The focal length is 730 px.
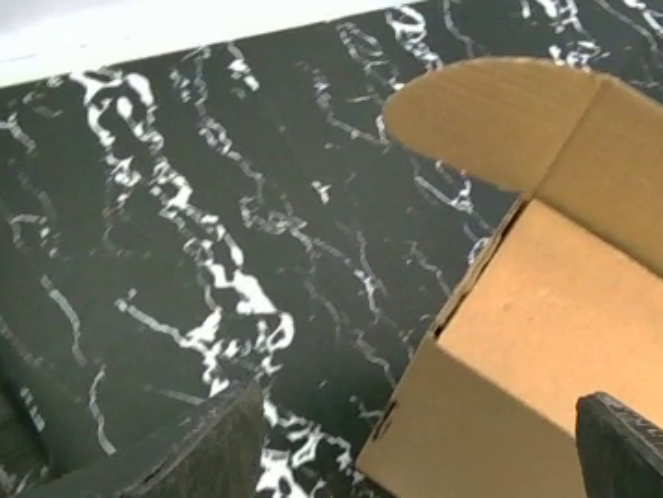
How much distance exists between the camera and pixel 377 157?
46.9 cm

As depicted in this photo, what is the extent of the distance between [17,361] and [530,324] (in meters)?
0.27

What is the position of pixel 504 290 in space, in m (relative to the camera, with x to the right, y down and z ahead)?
(0.050, 0.012, 0.206)

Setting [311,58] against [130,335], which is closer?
[130,335]

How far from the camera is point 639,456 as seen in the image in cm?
10.0

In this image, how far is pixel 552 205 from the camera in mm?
222

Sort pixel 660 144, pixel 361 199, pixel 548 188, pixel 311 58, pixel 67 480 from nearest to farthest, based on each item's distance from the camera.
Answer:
pixel 67 480 < pixel 660 144 < pixel 548 188 < pixel 361 199 < pixel 311 58

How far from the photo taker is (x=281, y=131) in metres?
0.47

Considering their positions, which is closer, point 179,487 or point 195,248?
point 179,487

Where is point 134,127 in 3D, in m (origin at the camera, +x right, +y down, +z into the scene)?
(-0.113, -0.070, 0.452)

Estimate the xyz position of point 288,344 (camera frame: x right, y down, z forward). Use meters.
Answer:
(-0.022, 0.051, 0.389)

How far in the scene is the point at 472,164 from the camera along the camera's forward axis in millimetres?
224

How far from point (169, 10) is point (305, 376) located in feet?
0.85

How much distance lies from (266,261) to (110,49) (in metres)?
0.17

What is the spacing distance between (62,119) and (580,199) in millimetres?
332

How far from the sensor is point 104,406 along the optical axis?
1.177 ft

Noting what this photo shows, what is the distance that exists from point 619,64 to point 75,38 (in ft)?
1.27

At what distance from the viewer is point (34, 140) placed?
1.433 feet

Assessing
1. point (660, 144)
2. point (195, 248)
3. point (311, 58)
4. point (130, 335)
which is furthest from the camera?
point (311, 58)

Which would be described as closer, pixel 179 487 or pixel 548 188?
pixel 179 487

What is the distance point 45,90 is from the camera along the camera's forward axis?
45.8 centimetres

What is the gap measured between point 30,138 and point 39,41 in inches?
2.65

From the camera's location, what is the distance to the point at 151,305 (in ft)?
1.28
